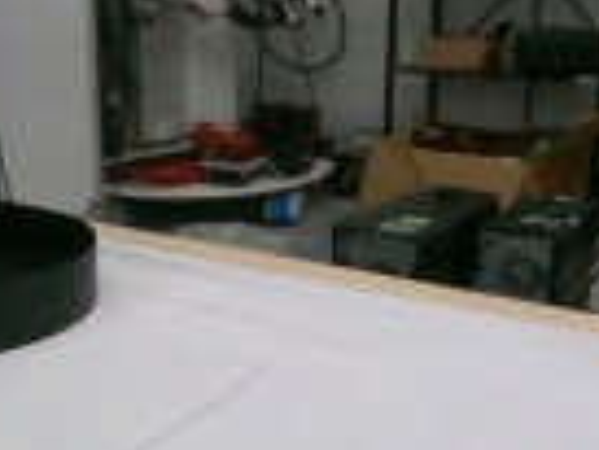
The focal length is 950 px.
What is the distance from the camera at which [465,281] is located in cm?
183.7

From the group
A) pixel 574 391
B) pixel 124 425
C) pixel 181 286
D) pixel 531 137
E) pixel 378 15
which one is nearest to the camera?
pixel 124 425

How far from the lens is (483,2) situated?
10.975 ft

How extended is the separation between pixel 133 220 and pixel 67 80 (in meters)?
0.567

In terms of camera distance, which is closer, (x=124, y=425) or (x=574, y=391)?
(x=124, y=425)

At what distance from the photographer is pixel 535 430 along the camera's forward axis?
1.113ft

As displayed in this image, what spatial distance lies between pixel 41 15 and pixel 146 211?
0.760 m

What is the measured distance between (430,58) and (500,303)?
9.070 feet

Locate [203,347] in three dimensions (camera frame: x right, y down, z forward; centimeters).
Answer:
(-4.2, 5.3, 40.7)

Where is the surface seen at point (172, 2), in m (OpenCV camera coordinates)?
(-0.392, -0.668, 2.939)

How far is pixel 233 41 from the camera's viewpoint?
3.330m

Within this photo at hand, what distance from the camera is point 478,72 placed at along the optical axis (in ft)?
10.225

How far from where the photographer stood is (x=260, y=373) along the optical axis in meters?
0.381

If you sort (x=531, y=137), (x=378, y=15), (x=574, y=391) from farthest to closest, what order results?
(x=378, y=15)
(x=531, y=137)
(x=574, y=391)

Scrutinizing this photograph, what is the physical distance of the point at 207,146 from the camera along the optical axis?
311.4 centimetres

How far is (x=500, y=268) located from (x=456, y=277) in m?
0.079

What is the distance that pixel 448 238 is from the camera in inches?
68.57

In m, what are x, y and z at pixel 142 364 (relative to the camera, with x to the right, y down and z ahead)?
(-0.066, 0.058, 0.388)

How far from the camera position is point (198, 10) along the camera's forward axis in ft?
9.690

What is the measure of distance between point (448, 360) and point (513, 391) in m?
0.035

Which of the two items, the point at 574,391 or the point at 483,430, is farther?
the point at 574,391

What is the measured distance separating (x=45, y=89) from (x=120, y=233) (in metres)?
2.030

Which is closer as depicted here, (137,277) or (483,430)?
(483,430)
